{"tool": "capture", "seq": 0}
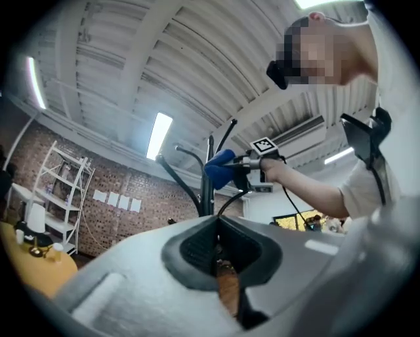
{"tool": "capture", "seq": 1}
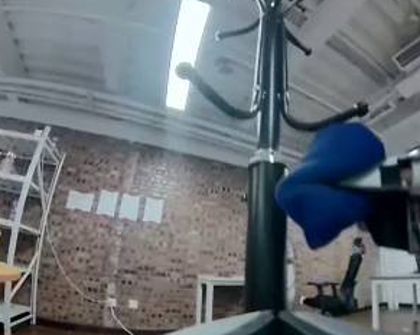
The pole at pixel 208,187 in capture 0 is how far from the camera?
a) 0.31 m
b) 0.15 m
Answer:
a) 0.31 m
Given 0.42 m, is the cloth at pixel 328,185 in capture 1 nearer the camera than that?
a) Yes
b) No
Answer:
a) Yes
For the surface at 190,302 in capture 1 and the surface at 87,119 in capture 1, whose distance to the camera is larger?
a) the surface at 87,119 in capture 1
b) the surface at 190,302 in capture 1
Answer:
a) the surface at 87,119 in capture 1
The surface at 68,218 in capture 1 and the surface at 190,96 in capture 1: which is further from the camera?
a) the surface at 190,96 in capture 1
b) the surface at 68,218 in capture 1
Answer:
a) the surface at 190,96 in capture 1
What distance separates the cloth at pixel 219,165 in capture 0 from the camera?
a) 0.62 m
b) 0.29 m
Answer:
b) 0.29 m
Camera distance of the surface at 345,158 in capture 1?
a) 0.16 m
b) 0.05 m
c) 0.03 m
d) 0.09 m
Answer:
a) 0.16 m
